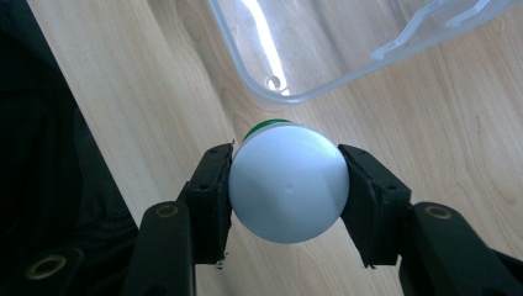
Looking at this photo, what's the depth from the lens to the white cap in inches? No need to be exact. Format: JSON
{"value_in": 3}
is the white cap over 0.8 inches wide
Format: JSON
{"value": true}
